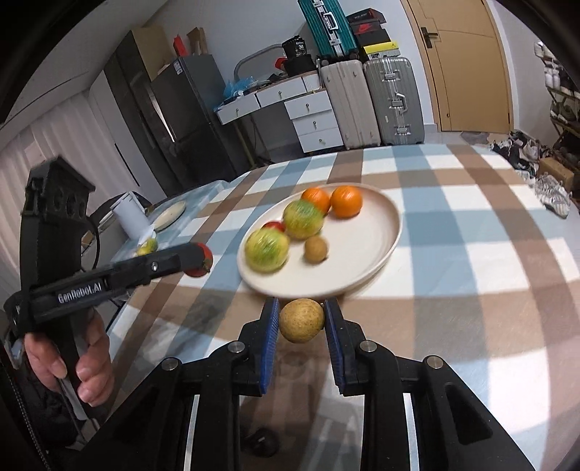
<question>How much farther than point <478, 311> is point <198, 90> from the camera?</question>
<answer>Something like 51.8 inches.</answer>
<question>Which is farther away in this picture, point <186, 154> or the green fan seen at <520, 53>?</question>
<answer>I can't spot any green fan.</answer>
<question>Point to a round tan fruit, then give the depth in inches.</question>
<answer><302, 320>, 4.3 inches</answer>
